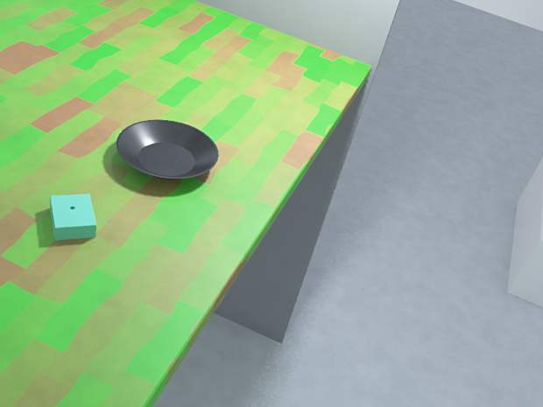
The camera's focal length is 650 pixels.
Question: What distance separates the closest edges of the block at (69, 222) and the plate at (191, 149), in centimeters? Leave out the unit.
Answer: 8.0

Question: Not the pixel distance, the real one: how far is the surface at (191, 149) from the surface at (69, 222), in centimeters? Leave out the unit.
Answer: 25.5

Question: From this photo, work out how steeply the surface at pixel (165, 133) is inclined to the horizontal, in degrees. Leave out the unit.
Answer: 35

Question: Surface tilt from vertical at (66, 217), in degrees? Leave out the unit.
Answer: 90

